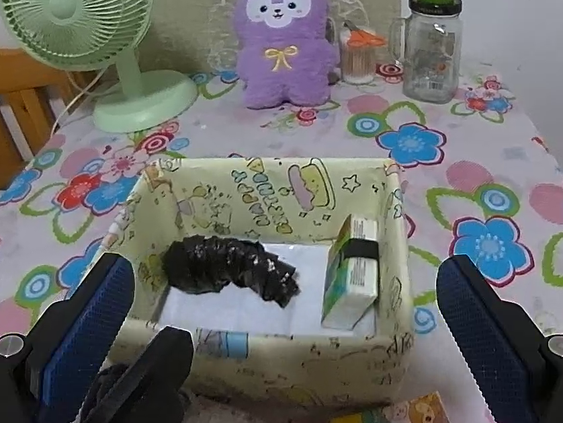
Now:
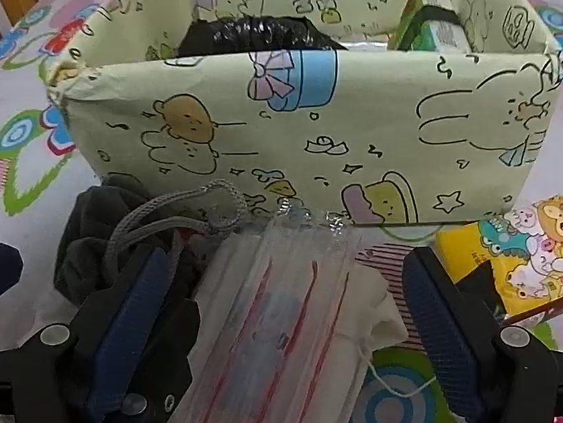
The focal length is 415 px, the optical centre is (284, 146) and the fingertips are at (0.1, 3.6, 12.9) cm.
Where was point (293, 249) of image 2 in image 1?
out of view
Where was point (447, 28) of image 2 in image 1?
[361, 265]
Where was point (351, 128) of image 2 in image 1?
[263, 368]
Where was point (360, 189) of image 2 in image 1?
[278, 390]
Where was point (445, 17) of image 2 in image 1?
[364, 251]
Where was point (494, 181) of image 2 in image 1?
[372, 390]
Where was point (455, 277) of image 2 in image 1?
out of view
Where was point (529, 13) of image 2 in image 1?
[404, 282]
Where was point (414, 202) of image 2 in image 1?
[317, 397]
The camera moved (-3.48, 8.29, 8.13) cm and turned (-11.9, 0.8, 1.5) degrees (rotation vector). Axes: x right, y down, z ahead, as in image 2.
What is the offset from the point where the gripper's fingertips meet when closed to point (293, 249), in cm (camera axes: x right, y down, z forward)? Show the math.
In image 1: out of view, so can't triangulate
Depth ≈ 13.4 cm
Right of the camera = (x - centre x) * depth / focal length = (293 - 284) * 13.4 / 415 = 0.3 cm
Down from the camera = (y - centre y) * depth / focal length = (249 - 146) * 13.4 / 415 = 3.3 cm
Offset = (right, down, depth) - fingertips = (0.3, 3.3, 13.4) - (0.1, 3.6, 12.9) = (0.2, -0.3, 0.5) cm
Would closing now pinch that exact spot? maybe
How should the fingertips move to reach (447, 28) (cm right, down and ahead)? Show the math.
In image 1: (361, 265)
Lens distortion: too large to triangulate
Depth ≈ 19.8 cm
Right of the camera ≈ 8.5 cm
Down from the camera ≈ -6.1 cm
Offset = (right, down, depth) - fingertips = (8.5, -6.1, 19.8) - (0.1, 3.6, 12.9) = (8.4, -9.7, 6.9) cm
Would closing now pinch that exact spot? no
